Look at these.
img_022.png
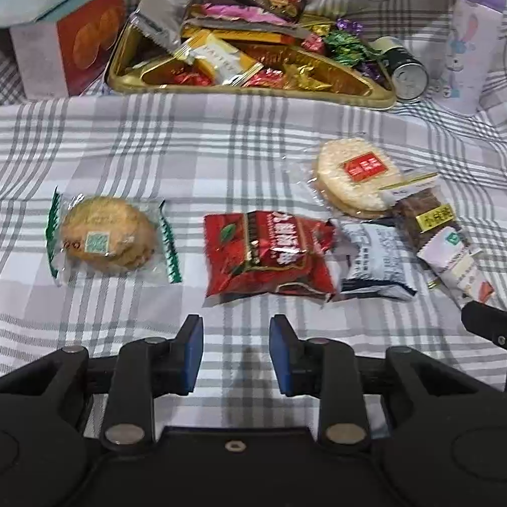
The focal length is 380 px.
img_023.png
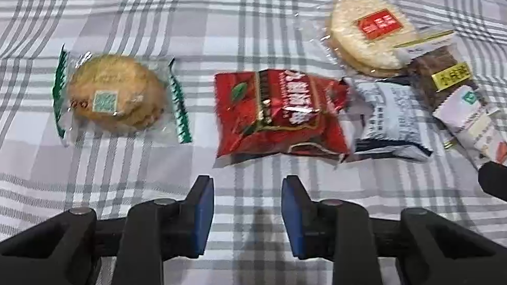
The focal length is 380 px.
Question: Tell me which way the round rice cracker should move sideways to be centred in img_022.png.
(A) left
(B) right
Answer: (A) left

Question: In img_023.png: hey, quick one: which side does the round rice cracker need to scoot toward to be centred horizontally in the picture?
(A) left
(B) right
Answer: (A) left

